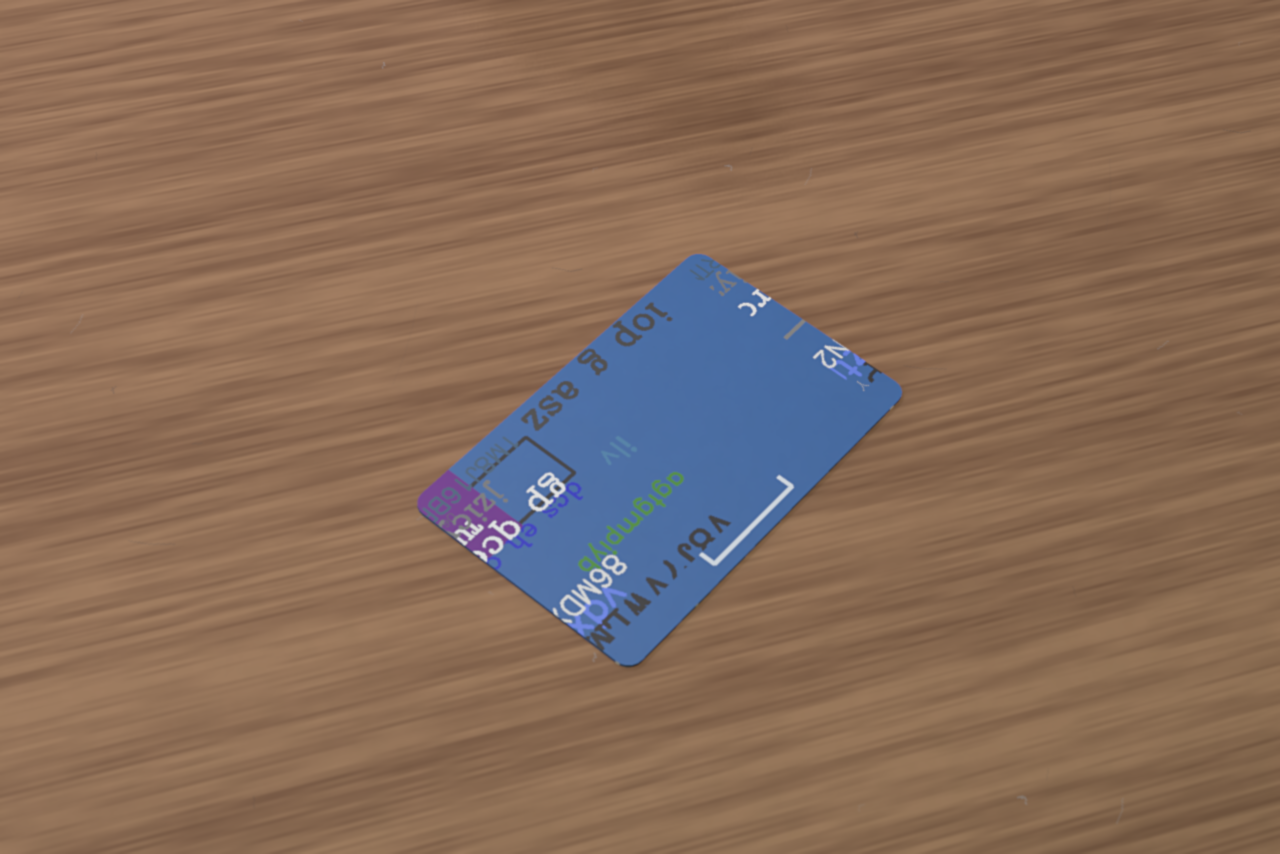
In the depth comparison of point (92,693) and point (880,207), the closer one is point (92,693).
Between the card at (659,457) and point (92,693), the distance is 11 centimeters.
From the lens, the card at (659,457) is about 42 centimeters away.
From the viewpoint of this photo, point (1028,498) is 42 centimeters away.
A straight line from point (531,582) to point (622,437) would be 4 centimeters long.
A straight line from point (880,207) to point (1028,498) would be 8 centimeters long.
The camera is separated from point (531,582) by 40 centimeters.
